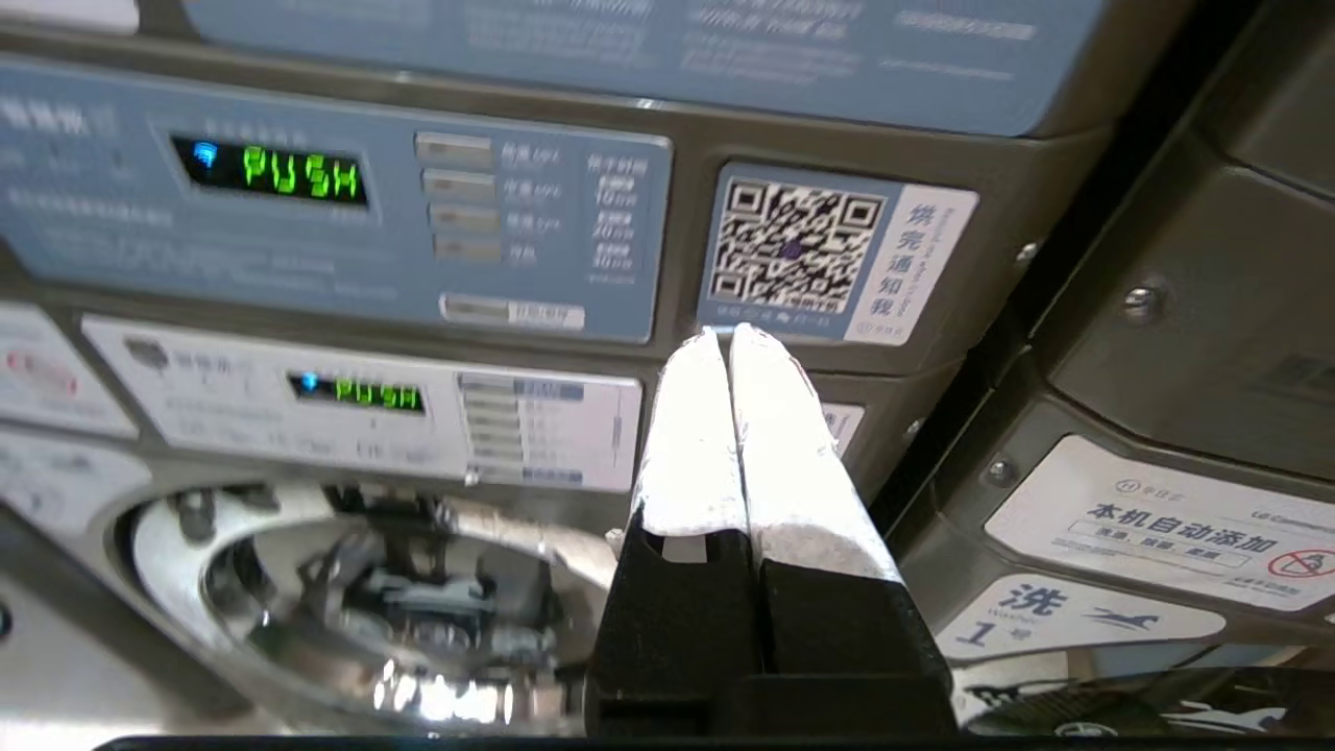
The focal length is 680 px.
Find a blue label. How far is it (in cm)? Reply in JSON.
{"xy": [493, 231], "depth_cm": 27.1}
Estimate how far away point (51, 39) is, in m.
0.222
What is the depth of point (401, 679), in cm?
76.2
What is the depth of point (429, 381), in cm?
34.4
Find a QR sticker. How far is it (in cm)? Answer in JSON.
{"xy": [795, 227], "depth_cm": 27.5}
